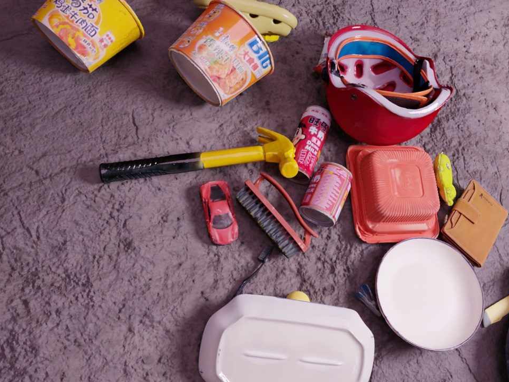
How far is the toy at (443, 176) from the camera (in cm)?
89.0
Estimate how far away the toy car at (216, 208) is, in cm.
78.0
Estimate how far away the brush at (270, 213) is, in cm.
78.7
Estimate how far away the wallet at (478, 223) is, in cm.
90.3
